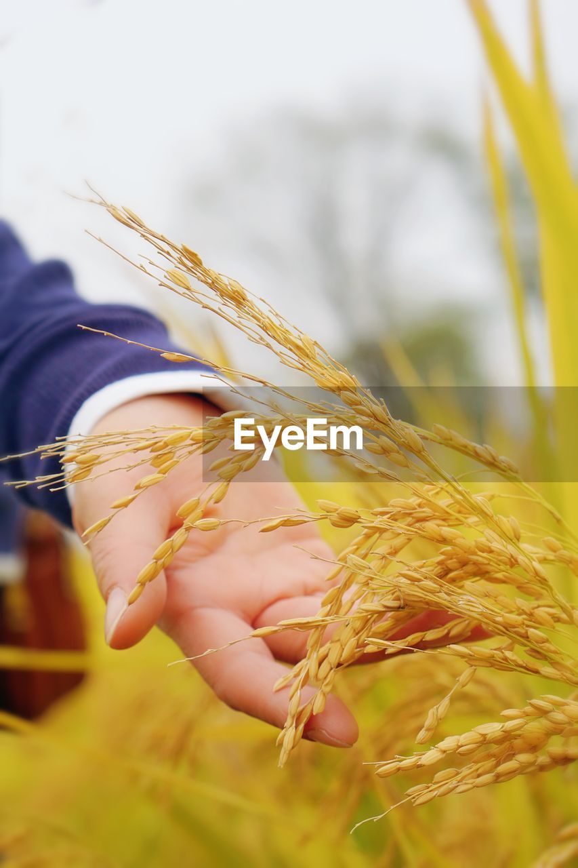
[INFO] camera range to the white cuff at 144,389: 51 cm.
